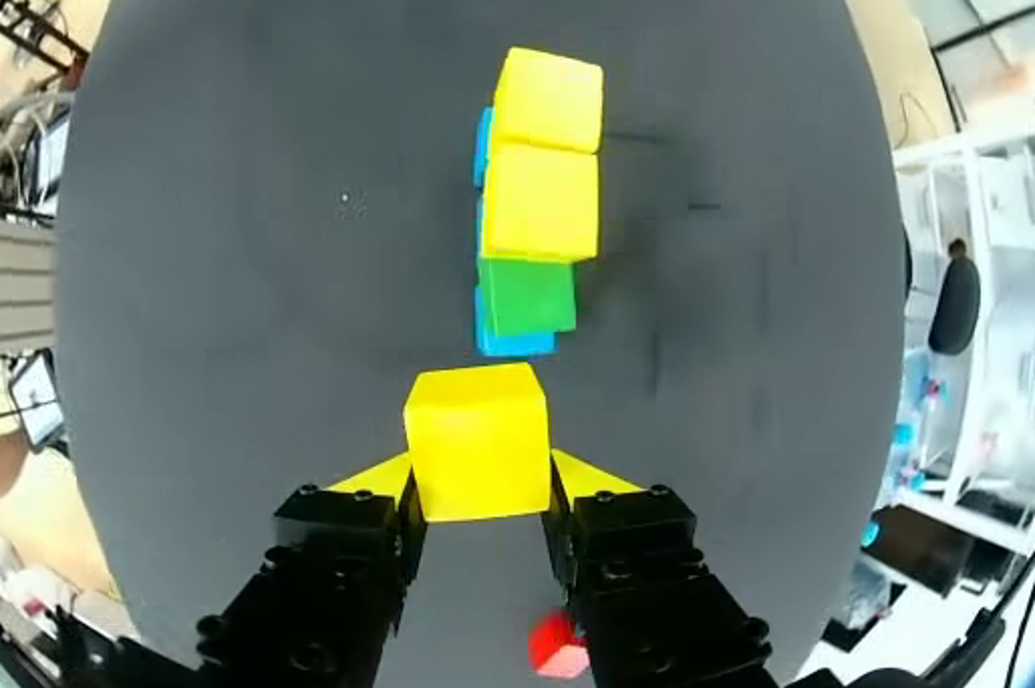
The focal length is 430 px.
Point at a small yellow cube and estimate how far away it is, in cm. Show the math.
Position in the image: (542, 190)
Edge pixels: (484, 198), (598, 207)
Size in the image = √((598 − 484)² + (207 − 198)²) = 114 px
True size ≈ 3.3 cm
Distance = focal length × true size / size in the image = 430 × 3.3 / 114 = 12.4 cm
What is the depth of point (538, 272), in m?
0.145
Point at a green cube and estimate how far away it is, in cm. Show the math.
Position in the image: (530, 296)
Edge pixels: (486, 297), (572, 297)
Size in the image = 572 − 486 = 86 px
True size ≈ 3.0 cm
Distance = focal length × true size / size in the image = 430 × 3.0 / 86 = 15.0 cm
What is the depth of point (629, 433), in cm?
21.6
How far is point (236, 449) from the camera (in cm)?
18.5
